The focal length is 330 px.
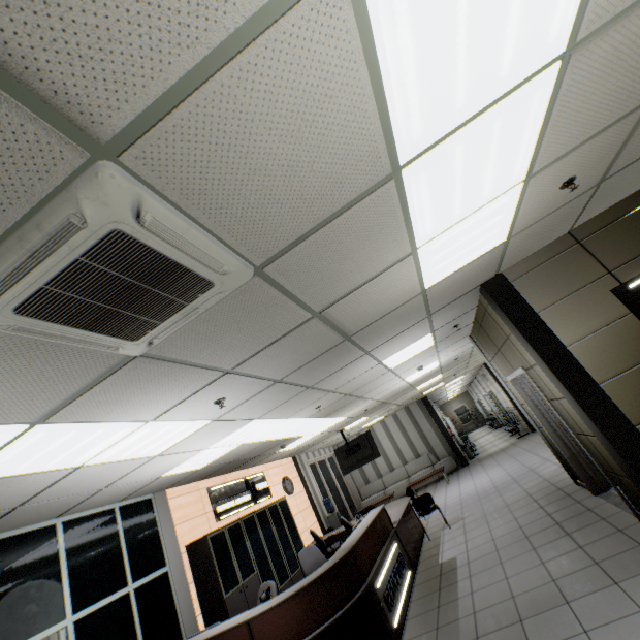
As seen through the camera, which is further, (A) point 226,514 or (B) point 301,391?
(A) point 226,514

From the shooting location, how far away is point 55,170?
112 cm

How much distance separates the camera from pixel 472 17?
4.32 ft

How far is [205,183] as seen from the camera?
55.3 inches

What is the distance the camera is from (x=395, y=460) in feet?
50.0

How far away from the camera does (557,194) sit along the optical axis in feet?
10.2

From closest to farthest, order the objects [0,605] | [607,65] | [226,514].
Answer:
[607,65] → [0,605] → [226,514]

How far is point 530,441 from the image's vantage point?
12154mm

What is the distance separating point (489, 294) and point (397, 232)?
255 cm

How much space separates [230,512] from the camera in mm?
7697

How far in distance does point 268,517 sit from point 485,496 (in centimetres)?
547

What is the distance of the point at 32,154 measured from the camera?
1.05m

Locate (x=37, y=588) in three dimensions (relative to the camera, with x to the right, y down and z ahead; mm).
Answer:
(-3605, 3438, 4206)

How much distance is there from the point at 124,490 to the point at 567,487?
7783mm

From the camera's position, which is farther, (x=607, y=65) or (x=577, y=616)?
(x=577, y=616)

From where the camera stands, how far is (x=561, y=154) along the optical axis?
8.24ft

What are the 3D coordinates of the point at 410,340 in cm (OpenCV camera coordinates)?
(144, 32, 524)

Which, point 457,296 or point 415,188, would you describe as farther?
point 457,296

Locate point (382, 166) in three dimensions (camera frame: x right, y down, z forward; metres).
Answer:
(0.34, -0.82, 1.79)

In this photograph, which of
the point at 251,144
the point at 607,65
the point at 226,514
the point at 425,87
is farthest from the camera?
the point at 226,514

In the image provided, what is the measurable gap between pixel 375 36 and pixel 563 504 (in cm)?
719

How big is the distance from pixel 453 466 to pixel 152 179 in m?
15.7

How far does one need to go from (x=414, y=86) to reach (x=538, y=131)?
122 centimetres
